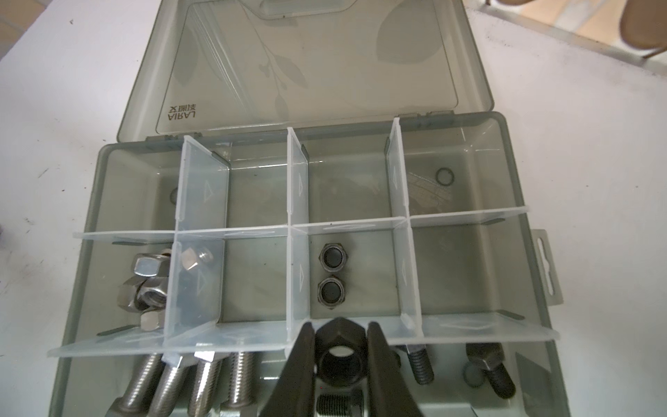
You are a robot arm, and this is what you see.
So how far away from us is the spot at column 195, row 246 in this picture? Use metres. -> 0.167
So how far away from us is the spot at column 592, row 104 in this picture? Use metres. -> 0.210
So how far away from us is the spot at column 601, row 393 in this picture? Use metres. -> 0.164
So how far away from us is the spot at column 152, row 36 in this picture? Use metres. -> 0.248
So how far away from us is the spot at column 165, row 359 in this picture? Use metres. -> 0.166
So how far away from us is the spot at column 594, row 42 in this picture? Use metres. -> 0.227
